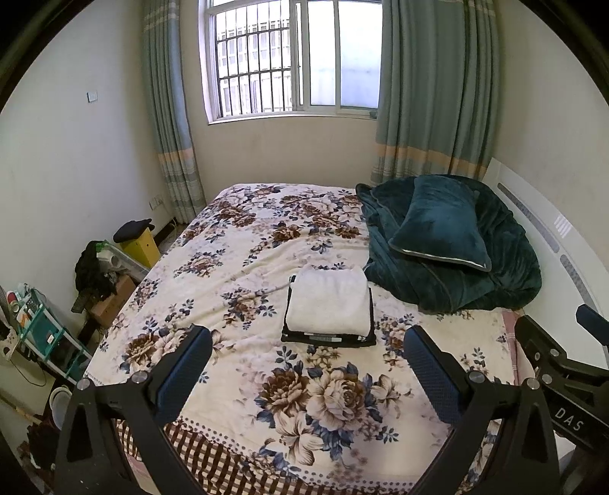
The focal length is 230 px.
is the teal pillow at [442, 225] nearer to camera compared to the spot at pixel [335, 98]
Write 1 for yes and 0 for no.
1

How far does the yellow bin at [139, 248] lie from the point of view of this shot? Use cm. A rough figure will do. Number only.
150

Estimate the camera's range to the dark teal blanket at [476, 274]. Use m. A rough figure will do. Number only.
0.71

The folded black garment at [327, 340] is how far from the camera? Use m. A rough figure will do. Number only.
0.70

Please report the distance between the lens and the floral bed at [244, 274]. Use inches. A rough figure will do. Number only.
38

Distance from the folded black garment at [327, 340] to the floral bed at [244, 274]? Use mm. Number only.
467

